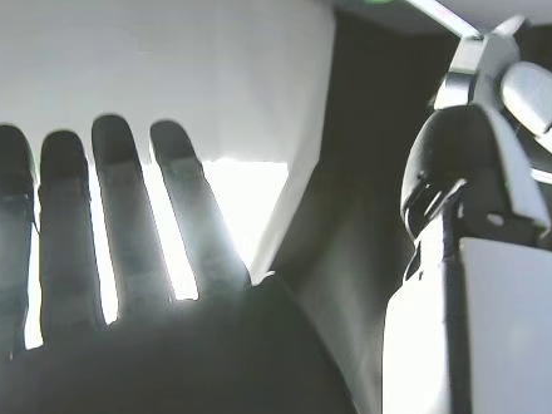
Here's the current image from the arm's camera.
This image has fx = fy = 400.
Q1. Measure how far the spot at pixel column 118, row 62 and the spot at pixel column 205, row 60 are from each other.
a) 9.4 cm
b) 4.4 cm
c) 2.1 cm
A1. a

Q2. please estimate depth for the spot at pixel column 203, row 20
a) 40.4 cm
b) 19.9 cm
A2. a

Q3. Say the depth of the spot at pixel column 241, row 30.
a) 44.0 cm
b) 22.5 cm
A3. a

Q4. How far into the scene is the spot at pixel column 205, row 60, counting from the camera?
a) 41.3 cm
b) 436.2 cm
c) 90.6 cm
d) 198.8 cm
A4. a

